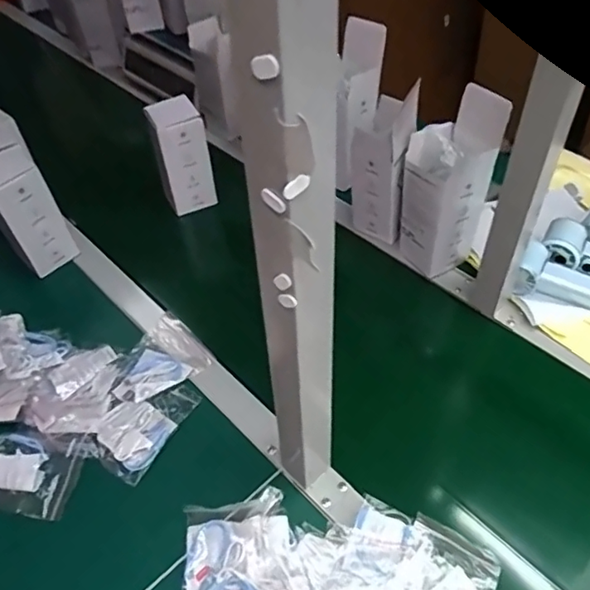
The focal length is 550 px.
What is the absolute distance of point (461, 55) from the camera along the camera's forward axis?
215.9cm

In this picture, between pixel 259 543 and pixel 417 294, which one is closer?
pixel 259 543

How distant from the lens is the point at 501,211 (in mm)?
618

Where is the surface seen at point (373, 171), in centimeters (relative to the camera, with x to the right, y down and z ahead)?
(10.5, -16.6, 74.4)

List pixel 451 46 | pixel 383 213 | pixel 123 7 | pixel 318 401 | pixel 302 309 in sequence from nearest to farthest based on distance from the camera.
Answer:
pixel 302 309 → pixel 318 401 → pixel 383 213 → pixel 123 7 → pixel 451 46

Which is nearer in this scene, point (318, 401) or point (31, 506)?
point (318, 401)

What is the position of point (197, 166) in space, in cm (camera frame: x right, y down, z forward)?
(-15.0, -19.9, 85.3)

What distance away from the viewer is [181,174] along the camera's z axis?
0.857 metres

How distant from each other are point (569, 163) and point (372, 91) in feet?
1.054

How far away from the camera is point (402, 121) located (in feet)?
2.232

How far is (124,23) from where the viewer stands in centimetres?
109.0

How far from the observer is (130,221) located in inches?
36.41

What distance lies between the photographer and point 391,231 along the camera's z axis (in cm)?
81.1

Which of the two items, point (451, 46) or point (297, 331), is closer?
point (297, 331)

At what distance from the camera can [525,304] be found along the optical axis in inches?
28.68

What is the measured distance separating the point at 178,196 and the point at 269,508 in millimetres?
513

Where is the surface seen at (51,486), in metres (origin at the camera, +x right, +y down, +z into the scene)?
(-0.267, 0.210, 0.606)

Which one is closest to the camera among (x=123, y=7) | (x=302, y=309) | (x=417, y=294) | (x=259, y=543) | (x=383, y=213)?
(x=302, y=309)

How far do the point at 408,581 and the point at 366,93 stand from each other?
2.104 feet

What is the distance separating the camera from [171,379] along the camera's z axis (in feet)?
2.257

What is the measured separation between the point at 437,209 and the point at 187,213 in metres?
0.413

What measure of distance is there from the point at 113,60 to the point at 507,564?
4.205 ft

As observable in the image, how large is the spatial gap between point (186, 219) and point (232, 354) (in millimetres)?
346
